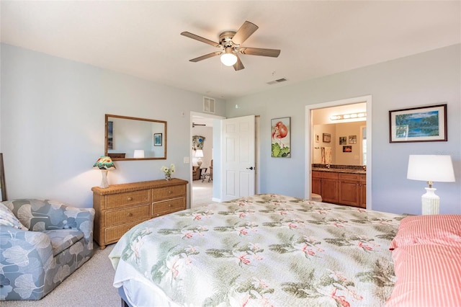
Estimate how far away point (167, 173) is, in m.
3.771
